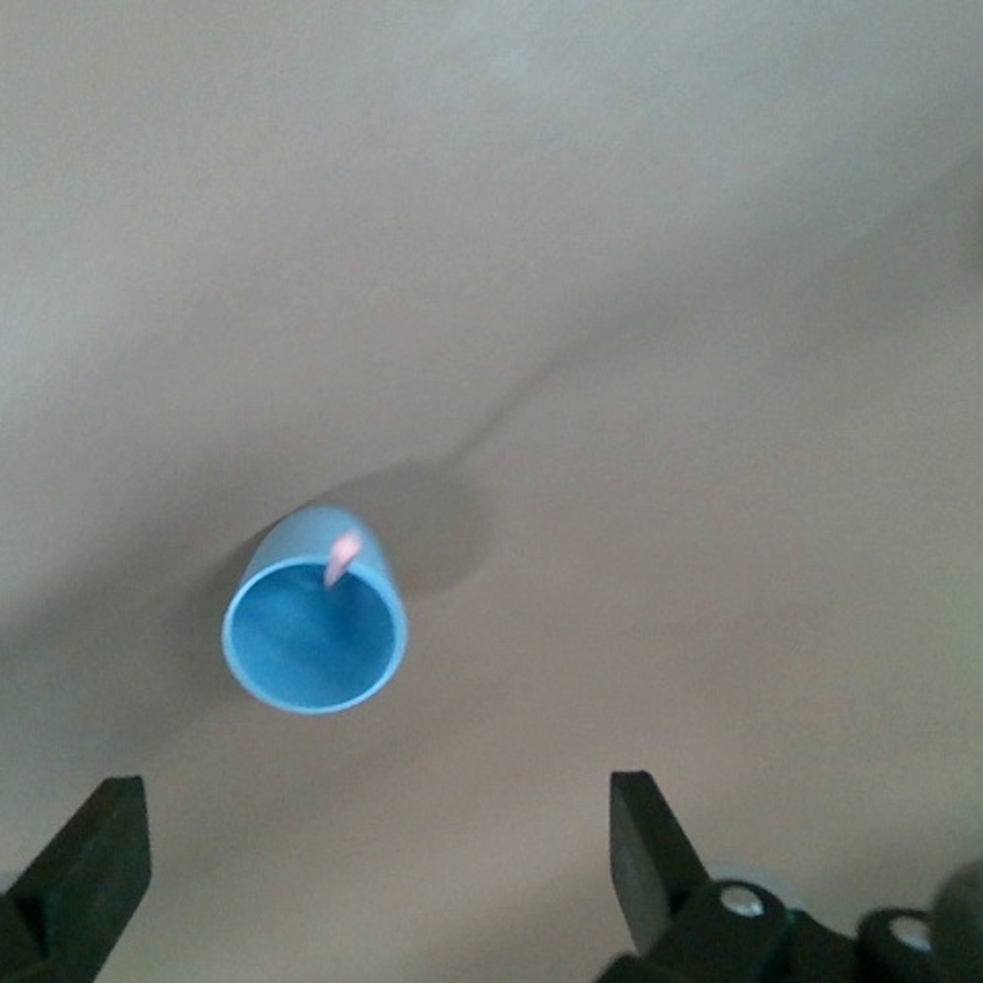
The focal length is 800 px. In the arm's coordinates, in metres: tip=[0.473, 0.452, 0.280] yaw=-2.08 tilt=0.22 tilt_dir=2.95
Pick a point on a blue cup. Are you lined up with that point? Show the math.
Blue cup: at (312, 646)
Spot straight below the gripper: (372, 441)
Error right in the image ≈ -0.034 m
Error up in the image ≈ -0.095 m
Image right, in the arm's axes = (cos(yaw), sin(yaw)) = (cos(-2.08), sin(-2.08)) = (-0.487, -0.873)
Image up, in the arm's axes = (-sin(yaw), cos(yaw)) = (0.873, -0.487)
Move = error right × image right + error up × image up = -0.034 × (-0.487, -0.873) + (-0.095) × (0.873, -0.487) = (-0.066, 0.076) m
New position = tip + move = (0.473, 0.452) + (-0.066, 0.076) = (0.407, 0.528) m
Distance to move = √((-0.066)² + 0.076²) = 0.101 m
Lined up (within 0.02 m)? 0.101 ≥ 0.02, so no
